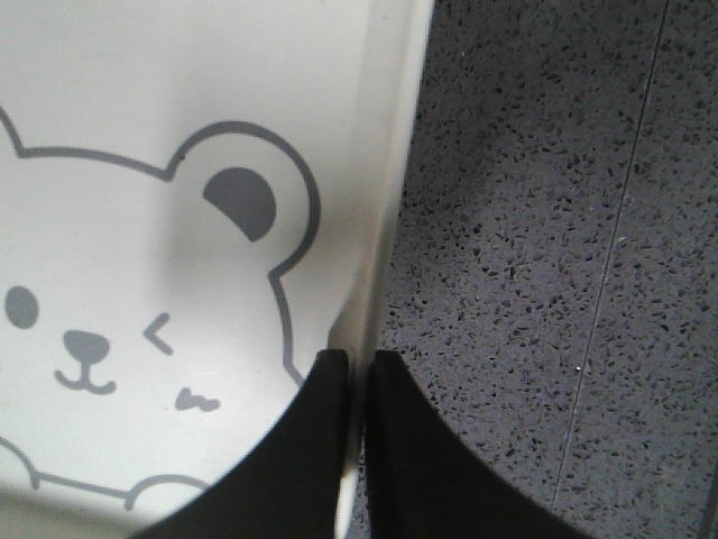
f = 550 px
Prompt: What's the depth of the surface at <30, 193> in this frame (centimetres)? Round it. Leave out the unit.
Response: 14

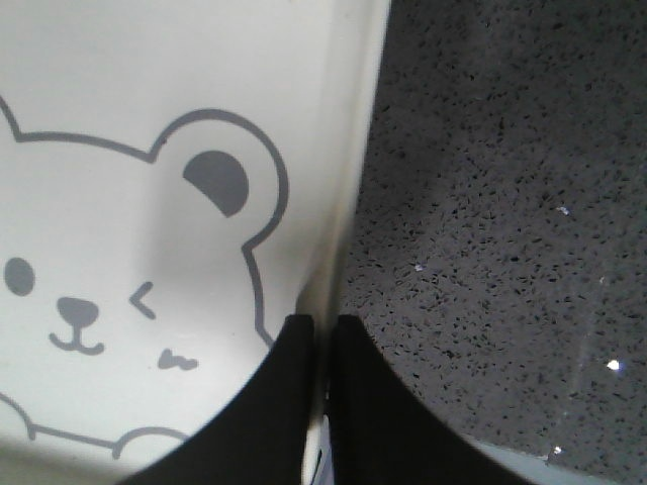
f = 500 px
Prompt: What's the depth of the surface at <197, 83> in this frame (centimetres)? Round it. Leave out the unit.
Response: 13

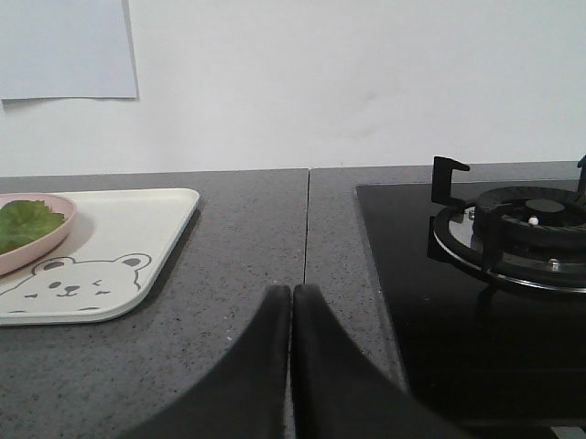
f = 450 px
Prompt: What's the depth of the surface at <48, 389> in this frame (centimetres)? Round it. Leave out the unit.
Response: 27

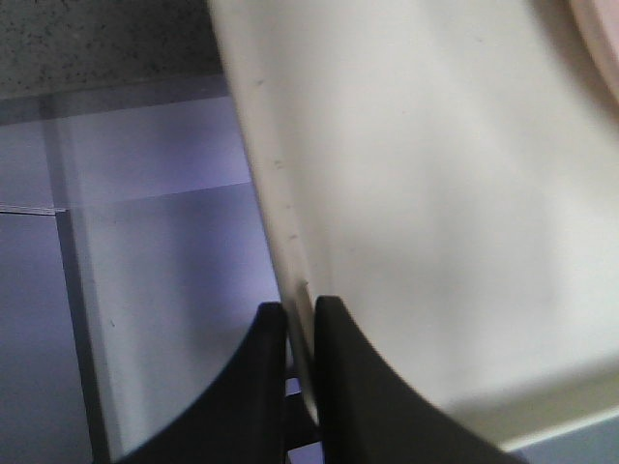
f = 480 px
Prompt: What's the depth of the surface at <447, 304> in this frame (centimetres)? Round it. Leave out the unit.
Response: 14

